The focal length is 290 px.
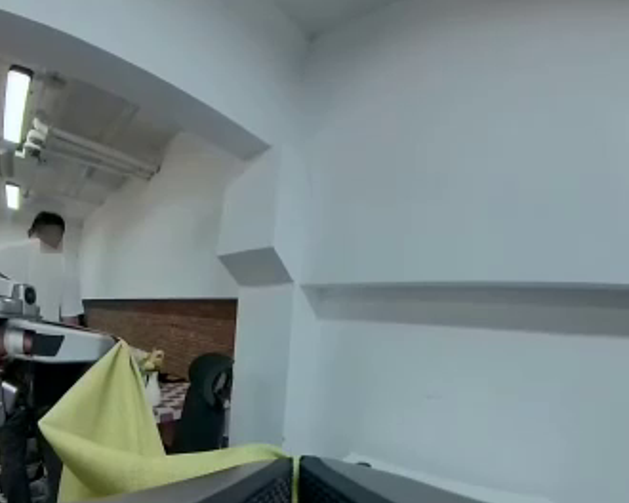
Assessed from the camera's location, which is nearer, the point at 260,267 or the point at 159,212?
the point at 260,267

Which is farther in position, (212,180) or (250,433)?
(212,180)

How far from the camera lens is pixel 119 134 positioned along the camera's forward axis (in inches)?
117.41

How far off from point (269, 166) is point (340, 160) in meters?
0.338

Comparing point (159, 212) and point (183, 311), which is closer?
point (183, 311)

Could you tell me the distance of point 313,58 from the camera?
5.776 feet

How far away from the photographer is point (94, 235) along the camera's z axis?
4761 mm

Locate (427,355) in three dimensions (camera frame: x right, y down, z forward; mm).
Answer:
(465, 403, 1066)

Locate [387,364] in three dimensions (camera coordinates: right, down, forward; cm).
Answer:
(32.3, 47.8, 115.2)

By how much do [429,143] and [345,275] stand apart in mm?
640

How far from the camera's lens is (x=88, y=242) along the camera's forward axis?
502.3 centimetres

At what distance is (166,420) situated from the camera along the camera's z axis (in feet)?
4.356

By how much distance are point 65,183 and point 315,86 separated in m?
4.790

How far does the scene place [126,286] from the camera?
2.985 meters

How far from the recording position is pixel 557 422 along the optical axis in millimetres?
709

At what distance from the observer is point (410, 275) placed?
41.12 inches

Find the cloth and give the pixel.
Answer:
(111, 422)

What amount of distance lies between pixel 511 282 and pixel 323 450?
113.3 cm
